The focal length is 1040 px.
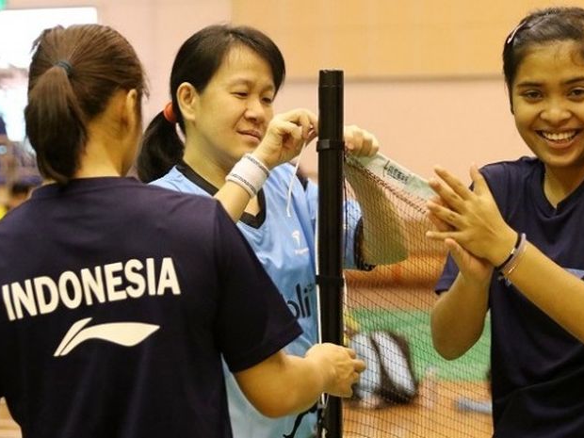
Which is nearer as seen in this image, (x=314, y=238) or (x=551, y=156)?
(x=551, y=156)

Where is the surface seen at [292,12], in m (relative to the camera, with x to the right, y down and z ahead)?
(0.00, -1.51, 7.57)

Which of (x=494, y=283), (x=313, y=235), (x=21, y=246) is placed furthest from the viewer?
(x=313, y=235)

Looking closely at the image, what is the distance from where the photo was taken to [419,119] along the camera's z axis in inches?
290

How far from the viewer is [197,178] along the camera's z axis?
7.54ft

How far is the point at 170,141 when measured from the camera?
8.34ft

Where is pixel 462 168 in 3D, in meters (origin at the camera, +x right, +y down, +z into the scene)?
(1.20, -0.36, 7.26)

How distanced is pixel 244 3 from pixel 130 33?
0.91 metres

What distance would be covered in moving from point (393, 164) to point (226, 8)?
5766 mm

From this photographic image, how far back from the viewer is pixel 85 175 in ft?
5.60

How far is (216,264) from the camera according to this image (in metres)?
1.66

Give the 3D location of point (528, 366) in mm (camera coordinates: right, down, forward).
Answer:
(442, 276, 1934)

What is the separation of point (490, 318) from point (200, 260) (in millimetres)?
740

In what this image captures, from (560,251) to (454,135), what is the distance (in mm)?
5429

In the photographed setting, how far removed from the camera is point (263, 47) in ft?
7.65

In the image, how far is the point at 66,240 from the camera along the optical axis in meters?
1.65

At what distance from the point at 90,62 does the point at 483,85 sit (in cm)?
583

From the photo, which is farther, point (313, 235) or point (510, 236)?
point (313, 235)

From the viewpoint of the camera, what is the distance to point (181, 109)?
236 centimetres

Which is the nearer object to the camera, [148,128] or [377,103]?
[148,128]

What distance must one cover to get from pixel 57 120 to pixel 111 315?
0.32 meters

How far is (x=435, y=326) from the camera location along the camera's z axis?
2090 millimetres

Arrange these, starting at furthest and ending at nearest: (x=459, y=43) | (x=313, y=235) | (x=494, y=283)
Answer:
(x=459, y=43)
(x=313, y=235)
(x=494, y=283)
